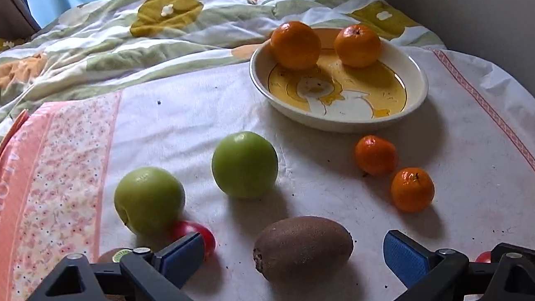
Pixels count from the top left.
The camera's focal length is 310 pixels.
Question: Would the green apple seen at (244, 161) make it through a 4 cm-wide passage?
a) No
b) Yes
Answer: a

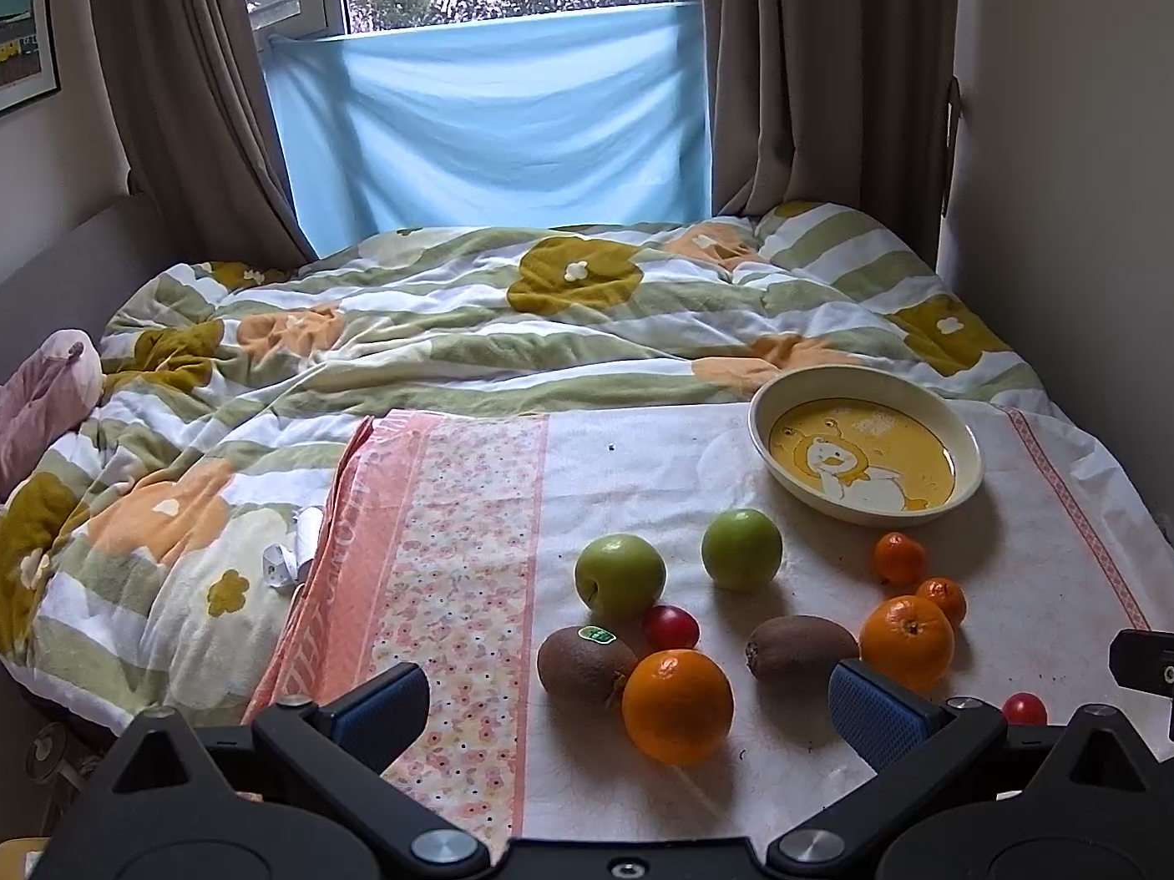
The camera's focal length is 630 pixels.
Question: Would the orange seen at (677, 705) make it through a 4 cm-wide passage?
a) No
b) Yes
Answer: a

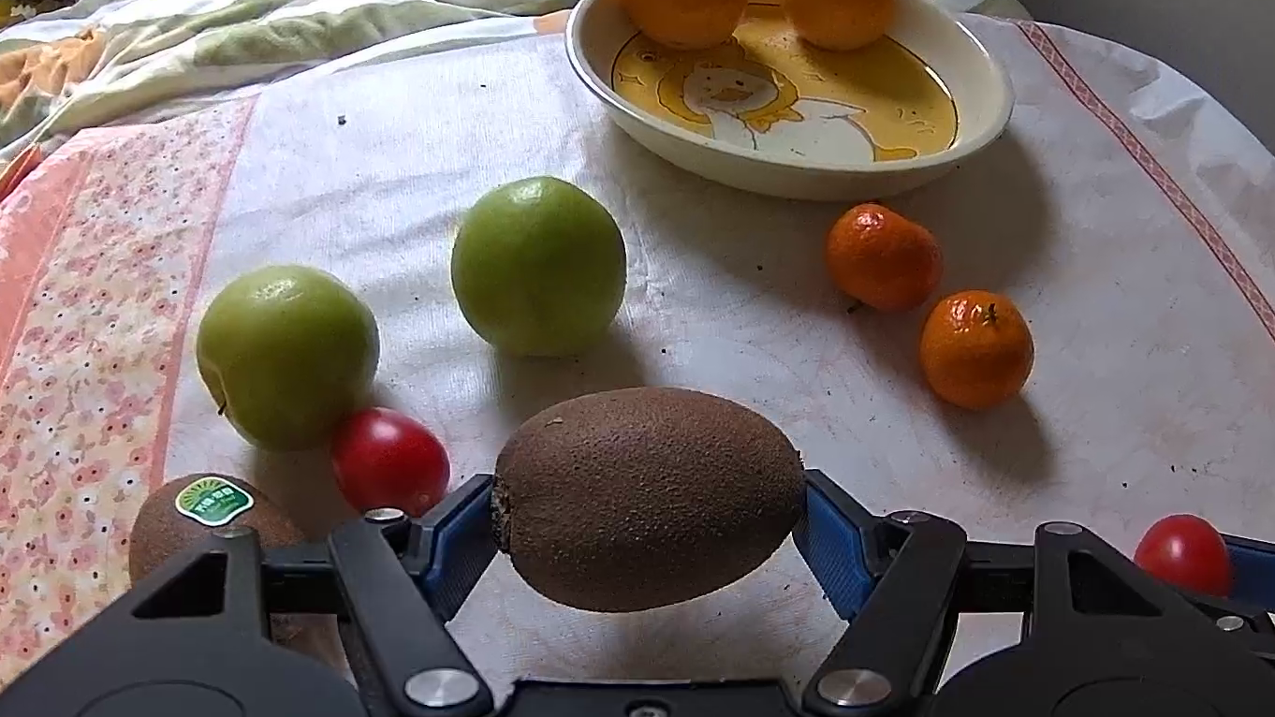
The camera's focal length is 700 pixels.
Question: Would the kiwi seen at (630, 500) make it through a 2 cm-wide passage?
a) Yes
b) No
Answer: b

